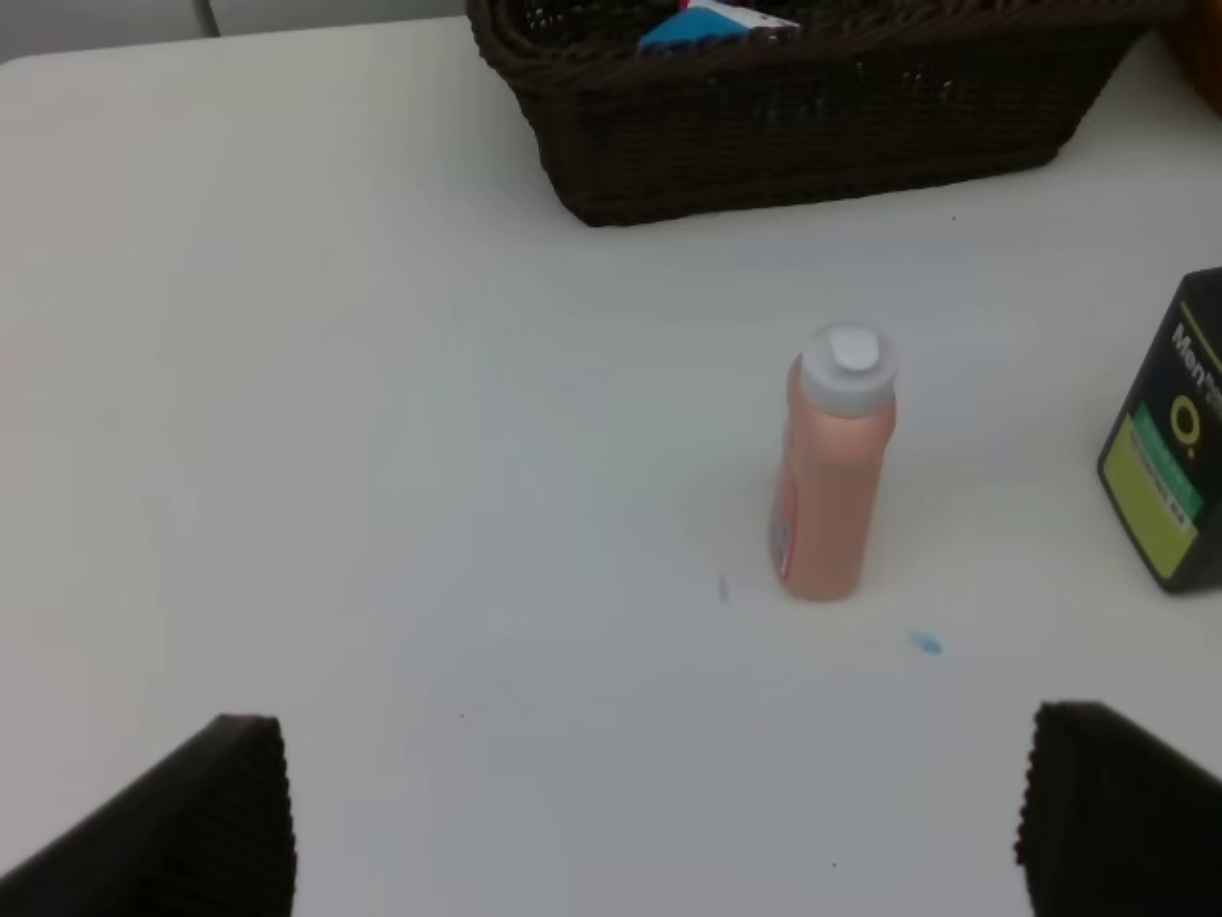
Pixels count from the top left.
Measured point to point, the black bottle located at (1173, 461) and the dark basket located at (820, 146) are 21 centimetres apart.
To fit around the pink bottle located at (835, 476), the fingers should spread 3 centimetres.
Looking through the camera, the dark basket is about 52 centimetres away.
